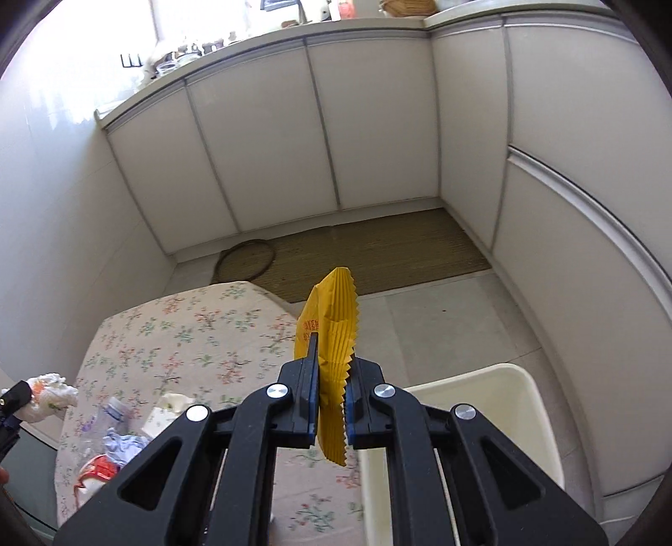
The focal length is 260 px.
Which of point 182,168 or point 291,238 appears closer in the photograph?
point 182,168

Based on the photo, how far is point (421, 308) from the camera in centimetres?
67.4

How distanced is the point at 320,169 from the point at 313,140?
10.9 cm

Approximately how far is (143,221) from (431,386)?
3.766 feet

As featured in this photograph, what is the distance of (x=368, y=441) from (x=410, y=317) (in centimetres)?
63.1

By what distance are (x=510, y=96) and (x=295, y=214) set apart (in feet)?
2.660

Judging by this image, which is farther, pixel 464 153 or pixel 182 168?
pixel 182 168

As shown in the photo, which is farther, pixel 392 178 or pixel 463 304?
pixel 392 178

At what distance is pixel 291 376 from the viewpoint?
0.090 meters

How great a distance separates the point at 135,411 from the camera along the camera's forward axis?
0.289 m

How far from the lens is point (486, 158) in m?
0.541

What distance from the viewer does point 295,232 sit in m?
1.042

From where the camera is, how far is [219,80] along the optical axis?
58.2 cm

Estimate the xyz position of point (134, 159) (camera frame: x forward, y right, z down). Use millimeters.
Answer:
(697, -745, -449)

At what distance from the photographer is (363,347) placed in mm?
623

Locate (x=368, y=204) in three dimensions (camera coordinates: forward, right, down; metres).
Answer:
(0.948, 0.143, -0.279)

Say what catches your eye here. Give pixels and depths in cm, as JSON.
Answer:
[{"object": "cream bin", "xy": [483, 403], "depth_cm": 29.4}, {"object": "woven mat", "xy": [378, 252], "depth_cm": 87.3}, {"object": "yellow wrapper", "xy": [331, 336], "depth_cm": 9.2}]

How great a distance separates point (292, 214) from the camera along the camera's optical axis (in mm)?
956
